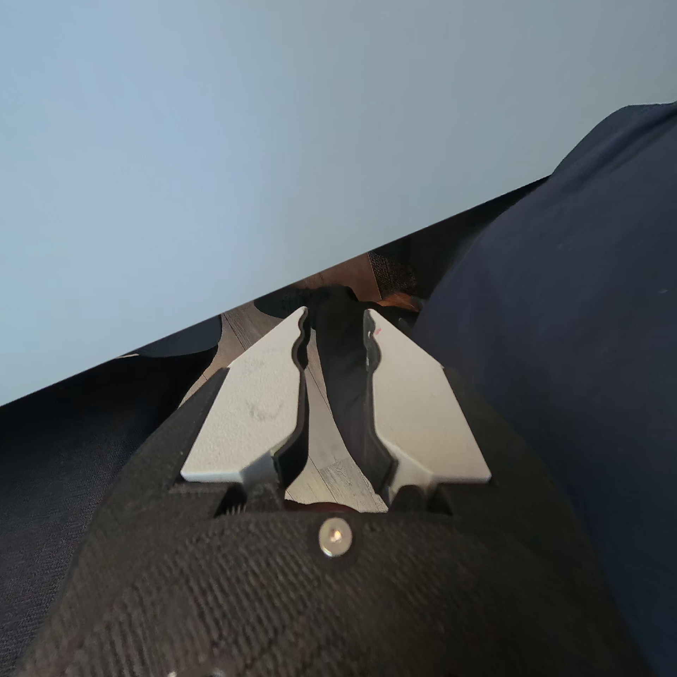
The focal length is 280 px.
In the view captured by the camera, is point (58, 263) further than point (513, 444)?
Yes

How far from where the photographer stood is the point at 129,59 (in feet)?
0.364

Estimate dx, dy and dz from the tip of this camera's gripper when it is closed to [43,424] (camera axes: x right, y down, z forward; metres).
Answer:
(-0.269, 0.093, 0.106)

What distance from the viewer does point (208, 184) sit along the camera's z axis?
0.132m

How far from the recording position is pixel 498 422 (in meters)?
0.075

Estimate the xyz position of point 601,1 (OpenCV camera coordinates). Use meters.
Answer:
(0.126, -0.161, 0.136)

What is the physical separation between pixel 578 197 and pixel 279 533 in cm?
19.1

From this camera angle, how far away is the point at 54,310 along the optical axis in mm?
139

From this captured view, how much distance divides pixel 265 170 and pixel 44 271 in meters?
0.113

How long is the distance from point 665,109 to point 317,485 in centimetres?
139.8

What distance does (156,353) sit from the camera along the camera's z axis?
26.4 centimetres

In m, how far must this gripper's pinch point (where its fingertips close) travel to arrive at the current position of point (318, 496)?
1.357

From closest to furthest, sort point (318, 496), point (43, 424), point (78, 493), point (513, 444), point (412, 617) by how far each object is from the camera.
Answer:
point (412, 617) → point (513, 444) → point (78, 493) → point (43, 424) → point (318, 496)

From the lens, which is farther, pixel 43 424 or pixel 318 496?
pixel 318 496

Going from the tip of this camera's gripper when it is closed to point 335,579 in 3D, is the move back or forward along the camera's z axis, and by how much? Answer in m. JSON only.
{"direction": "back", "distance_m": 0.107}

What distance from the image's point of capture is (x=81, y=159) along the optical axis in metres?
0.119

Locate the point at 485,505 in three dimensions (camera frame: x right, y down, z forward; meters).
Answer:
(0.030, 0.034, 0.058)

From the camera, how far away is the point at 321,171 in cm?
14.0

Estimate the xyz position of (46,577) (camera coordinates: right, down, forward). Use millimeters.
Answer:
(-205, 167, 199)

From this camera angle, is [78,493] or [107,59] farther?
[78,493]

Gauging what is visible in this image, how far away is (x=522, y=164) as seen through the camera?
0.159 metres

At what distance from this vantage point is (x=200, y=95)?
0.119 m

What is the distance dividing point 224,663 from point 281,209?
15.1 cm

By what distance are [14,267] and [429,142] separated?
0.206 metres

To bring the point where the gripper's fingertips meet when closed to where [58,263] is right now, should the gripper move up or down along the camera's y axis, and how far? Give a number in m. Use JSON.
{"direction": "up", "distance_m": 0.020}

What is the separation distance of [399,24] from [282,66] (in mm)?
55

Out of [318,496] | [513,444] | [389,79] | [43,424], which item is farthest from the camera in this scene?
[318,496]
